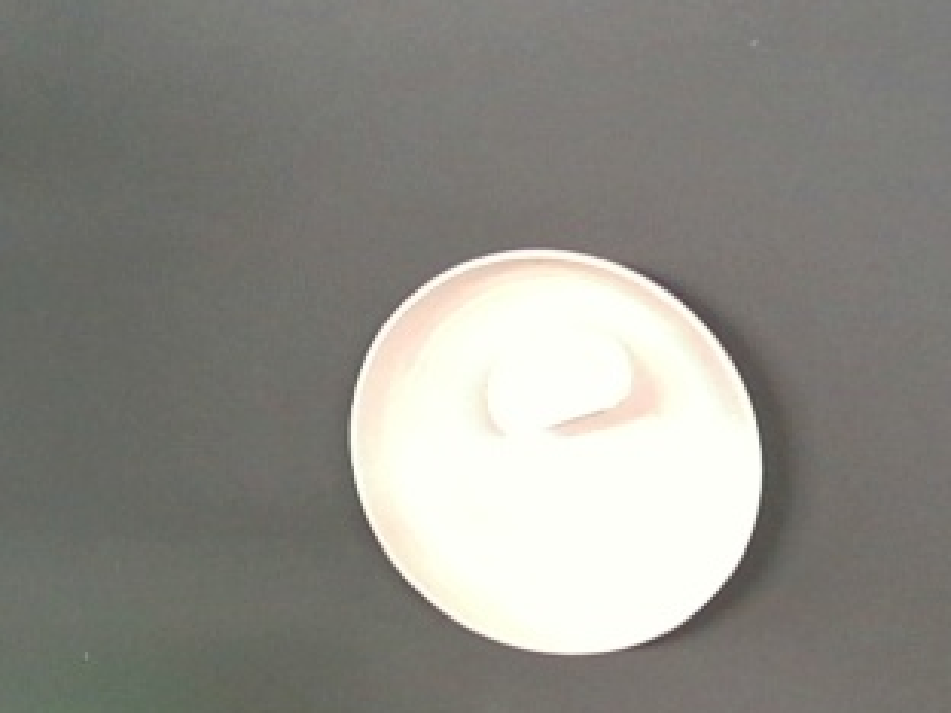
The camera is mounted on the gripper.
> Tell me if the plate is wider than 9 centimeters.
Yes.
> Camera-to-plate range?
56.8 centimeters.
